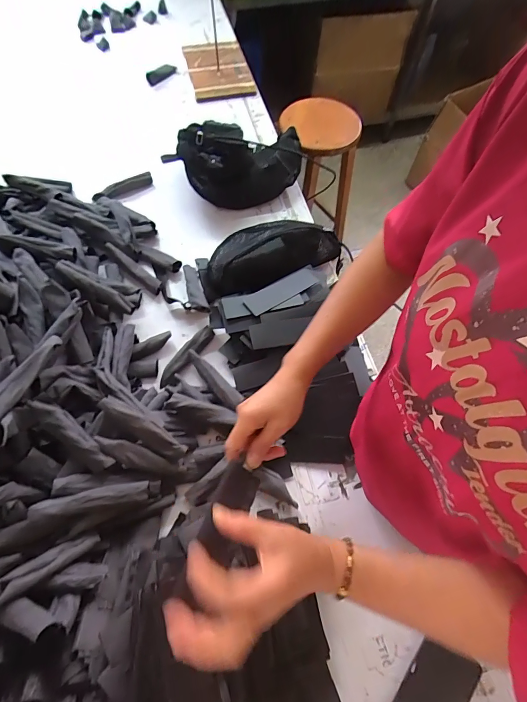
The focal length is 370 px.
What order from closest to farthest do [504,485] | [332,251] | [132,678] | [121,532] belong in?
[504,485] → [132,678] → [121,532] → [332,251]

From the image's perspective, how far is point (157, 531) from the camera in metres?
0.586

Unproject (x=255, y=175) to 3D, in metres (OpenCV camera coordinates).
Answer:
(-0.020, -0.428, 0.901)

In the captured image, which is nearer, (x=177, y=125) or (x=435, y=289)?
(x=435, y=289)

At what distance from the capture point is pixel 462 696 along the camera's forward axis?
616 millimetres

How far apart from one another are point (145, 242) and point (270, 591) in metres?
0.745

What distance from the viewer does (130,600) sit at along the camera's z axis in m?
0.483

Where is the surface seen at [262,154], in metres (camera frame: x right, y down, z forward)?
(-0.003, -0.477, 0.894)

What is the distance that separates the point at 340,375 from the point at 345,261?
33.9 centimetres

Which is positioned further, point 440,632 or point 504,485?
point 440,632

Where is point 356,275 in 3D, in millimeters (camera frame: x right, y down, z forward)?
(118, -96, 470)

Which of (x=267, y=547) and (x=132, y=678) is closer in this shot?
(x=267, y=547)

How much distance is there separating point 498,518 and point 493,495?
0.71 inches

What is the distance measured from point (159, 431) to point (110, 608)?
23.5cm

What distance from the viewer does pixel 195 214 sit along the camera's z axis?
892 mm

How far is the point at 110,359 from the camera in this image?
654 mm

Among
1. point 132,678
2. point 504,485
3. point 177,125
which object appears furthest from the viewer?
point 177,125

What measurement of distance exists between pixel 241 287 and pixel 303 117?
0.863 meters

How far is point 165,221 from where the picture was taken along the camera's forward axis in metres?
0.895

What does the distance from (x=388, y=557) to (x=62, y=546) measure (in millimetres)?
423

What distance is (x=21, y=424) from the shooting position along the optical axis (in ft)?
1.753

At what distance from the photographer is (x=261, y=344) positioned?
2.145ft

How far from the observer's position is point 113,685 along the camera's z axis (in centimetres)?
42.1
